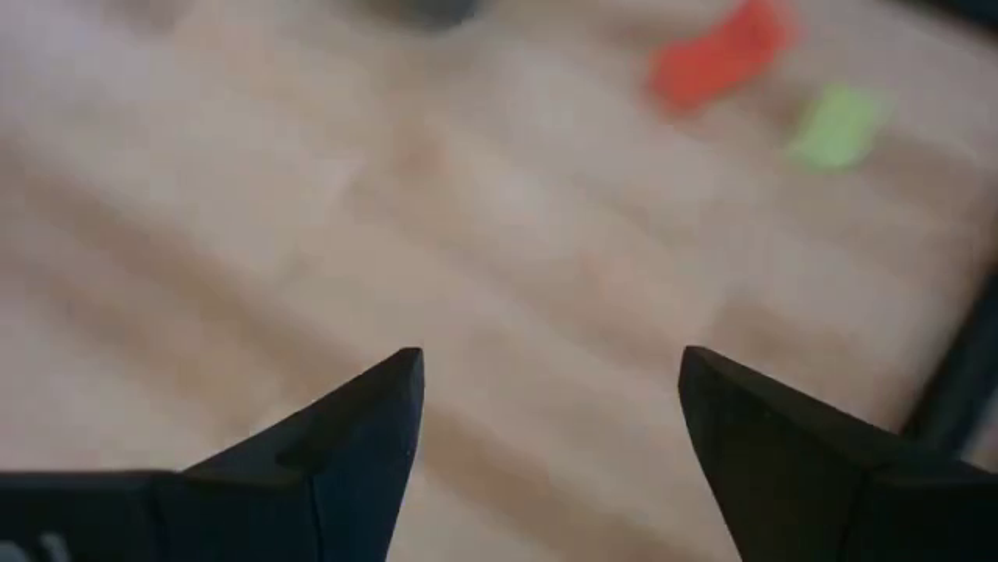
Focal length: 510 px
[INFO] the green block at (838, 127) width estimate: 1.6 inches.
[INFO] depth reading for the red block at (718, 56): 10.4 inches.
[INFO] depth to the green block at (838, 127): 10.6 inches.
